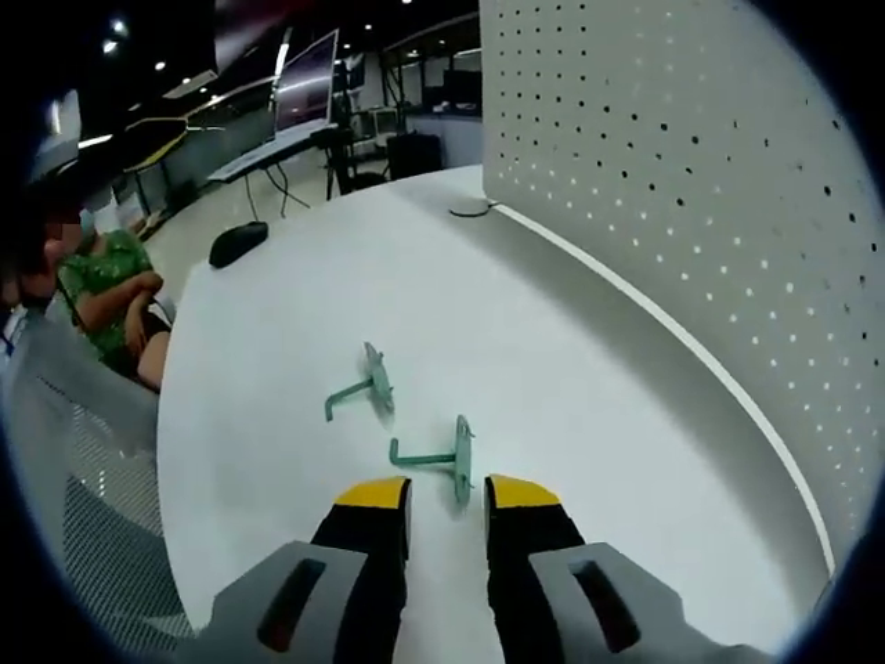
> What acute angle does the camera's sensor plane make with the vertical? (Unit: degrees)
46
